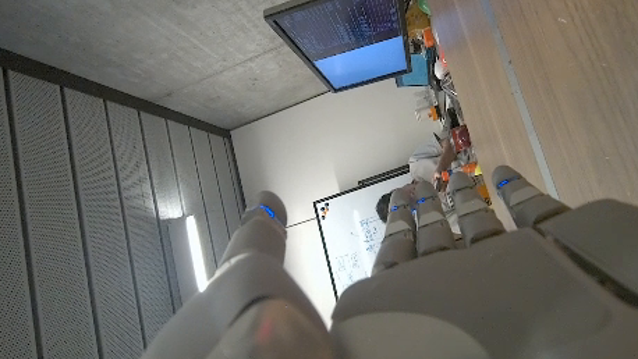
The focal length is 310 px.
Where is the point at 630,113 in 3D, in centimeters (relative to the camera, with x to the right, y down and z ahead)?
(15.8, -3.1, 13.8)

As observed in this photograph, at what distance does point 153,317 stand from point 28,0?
4.317 ft

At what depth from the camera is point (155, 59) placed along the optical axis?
5.537 feet

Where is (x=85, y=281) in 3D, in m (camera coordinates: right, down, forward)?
(-0.970, 0.398, 1.445)

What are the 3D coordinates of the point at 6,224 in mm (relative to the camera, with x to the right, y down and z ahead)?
(-1114, 150, 1271)

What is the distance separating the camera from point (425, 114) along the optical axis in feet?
7.081

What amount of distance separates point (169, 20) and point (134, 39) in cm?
19.9

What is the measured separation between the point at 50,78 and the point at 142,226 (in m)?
0.738

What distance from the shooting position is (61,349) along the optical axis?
51.32 inches

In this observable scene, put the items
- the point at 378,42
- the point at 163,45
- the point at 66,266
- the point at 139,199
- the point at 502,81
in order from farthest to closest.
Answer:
the point at 139,199 → the point at 163,45 → the point at 66,266 → the point at 378,42 → the point at 502,81

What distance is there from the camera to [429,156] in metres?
1.785

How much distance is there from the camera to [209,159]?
95.24 inches

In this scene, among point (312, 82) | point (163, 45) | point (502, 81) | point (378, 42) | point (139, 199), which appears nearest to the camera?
point (502, 81)

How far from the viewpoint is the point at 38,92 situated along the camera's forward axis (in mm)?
1503

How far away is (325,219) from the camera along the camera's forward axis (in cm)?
220.9

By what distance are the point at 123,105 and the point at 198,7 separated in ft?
2.579

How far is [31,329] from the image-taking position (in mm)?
1245

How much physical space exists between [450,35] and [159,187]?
1.867 m

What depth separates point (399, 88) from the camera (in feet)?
7.118

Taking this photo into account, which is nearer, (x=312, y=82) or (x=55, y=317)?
(x=55, y=317)

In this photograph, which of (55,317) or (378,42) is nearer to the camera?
(378,42)

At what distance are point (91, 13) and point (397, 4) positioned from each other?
4.014ft
